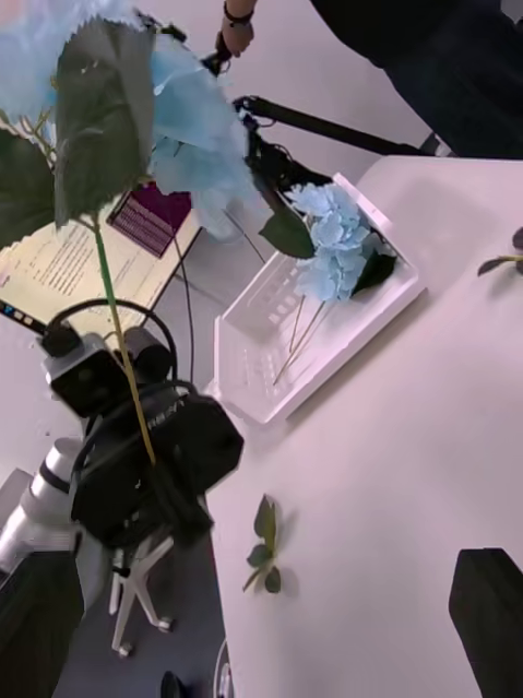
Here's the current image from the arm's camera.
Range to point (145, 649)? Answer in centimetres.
roughly 200.8 cm
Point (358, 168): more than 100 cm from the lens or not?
yes
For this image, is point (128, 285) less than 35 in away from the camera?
no
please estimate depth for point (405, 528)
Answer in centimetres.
roughly 43.5 cm
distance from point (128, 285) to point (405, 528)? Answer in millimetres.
roughly 1618 mm
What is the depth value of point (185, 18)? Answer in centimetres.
roughly 167.8 cm
